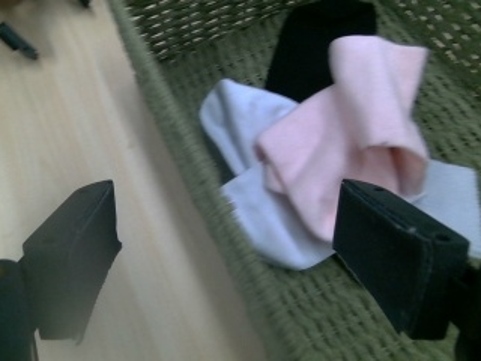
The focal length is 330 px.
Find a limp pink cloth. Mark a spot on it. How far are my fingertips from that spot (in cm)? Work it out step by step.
Where the fingertips would meet: pixel (222, 199), depth ≈ 11.2 cm
Limp pink cloth: pixel (347, 136), depth ≈ 21.3 cm
Ahead = object depth − fingertip depth = 21.3 − 11.2 = 10.1 cm
Right of the fingertips ≈ 9.0 cm
Down from the fingertips ≈ -3.5 cm
Straight-line distance = √(ahead² + right² + down²) = √(10.1² + 9.0² + (-3.5)²) = 14.0 cm
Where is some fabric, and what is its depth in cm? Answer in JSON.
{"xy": [323, 20], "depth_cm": 29.3}
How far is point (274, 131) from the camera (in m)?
0.23
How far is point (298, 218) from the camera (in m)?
0.23
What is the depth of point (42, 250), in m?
0.07
